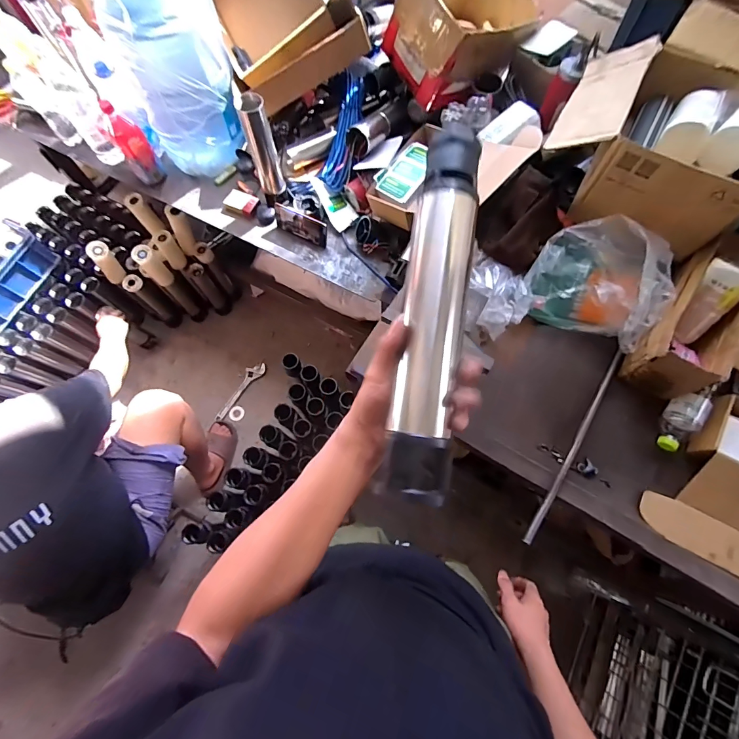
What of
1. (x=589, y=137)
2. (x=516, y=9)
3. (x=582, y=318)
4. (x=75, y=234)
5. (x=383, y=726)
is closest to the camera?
(x=383, y=726)

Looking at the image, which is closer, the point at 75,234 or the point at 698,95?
the point at 698,95

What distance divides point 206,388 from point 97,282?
0.555 m

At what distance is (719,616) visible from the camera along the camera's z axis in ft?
4.101

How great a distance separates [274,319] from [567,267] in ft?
3.977

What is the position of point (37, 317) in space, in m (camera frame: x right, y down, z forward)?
(-1.234, -0.194, 1.418)

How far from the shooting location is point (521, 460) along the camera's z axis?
2.498ft

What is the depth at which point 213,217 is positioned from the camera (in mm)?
1117

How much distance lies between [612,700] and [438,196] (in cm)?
134.3

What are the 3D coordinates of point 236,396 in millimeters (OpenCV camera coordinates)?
(-555, 113, 1586)

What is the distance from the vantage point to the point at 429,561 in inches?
18.66

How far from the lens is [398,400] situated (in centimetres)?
35.0

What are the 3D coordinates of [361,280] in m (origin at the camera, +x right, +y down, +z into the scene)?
(-0.021, -0.244, 1.039)

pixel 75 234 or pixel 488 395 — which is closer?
pixel 488 395

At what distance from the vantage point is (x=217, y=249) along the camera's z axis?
1760mm

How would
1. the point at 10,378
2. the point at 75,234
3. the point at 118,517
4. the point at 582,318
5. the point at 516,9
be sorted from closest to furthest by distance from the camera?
the point at 582,318 < the point at 118,517 < the point at 516,9 < the point at 10,378 < the point at 75,234

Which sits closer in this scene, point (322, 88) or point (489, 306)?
point (489, 306)

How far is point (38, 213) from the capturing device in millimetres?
1567

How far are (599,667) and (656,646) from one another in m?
0.217

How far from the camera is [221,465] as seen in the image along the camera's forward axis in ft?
4.770

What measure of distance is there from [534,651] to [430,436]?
0.433m

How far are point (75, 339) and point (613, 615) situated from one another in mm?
2098

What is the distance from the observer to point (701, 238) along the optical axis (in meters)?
0.716
